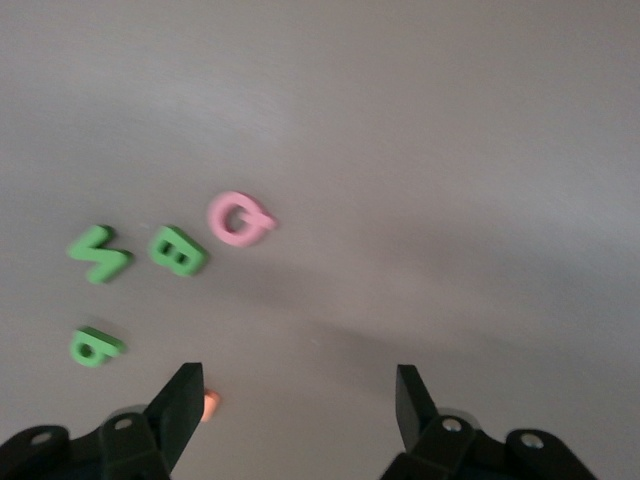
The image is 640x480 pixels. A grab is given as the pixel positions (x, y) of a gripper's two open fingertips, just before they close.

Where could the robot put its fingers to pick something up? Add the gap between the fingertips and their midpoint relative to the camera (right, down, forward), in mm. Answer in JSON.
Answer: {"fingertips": [[225, 176], [254, 259]], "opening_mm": 55, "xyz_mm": [-52, -16, 245]}

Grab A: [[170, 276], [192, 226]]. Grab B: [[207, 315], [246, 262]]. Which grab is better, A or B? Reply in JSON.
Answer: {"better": "A", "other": "misses"}

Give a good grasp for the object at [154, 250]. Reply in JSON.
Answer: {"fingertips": [[160, 279], [198, 225]]}

